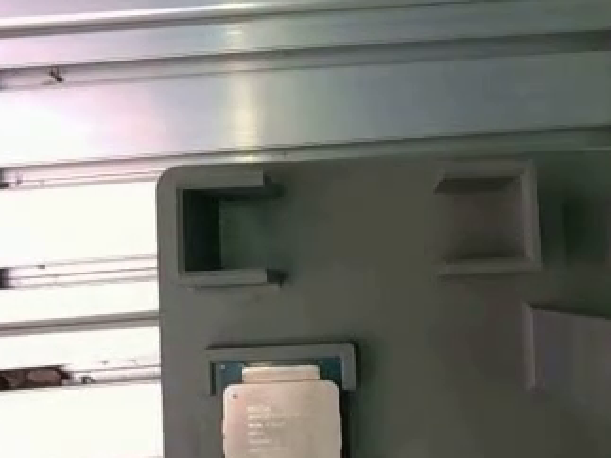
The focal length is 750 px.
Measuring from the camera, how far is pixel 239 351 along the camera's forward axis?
0.925 feet

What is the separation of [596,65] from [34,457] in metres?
0.27

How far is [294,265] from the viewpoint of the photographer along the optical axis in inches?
11.57

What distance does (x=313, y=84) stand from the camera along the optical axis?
0.30 m

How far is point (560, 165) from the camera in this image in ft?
0.95

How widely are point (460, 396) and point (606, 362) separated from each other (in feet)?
0.39

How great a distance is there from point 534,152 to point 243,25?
5.04 inches

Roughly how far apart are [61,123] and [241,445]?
145 mm

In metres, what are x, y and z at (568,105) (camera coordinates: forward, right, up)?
(0.295, 0.107, 0.050)

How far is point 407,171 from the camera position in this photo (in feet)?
0.96

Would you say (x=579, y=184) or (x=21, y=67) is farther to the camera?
(x=21, y=67)

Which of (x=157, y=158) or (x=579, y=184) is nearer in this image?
(x=579, y=184)

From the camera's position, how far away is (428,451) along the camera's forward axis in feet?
0.94

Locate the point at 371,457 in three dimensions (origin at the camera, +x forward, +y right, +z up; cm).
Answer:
(28.7, 2.6, -8.8)

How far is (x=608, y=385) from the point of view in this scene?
169 mm

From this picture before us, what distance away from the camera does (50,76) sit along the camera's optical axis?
1.036 ft

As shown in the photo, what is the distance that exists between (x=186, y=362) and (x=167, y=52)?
124 millimetres

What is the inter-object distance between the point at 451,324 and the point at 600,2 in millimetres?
146

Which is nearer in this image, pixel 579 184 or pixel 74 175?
pixel 579 184

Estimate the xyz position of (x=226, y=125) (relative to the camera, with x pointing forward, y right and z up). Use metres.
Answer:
(0.305, -0.031, 0.041)

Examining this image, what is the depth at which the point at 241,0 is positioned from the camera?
309 millimetres
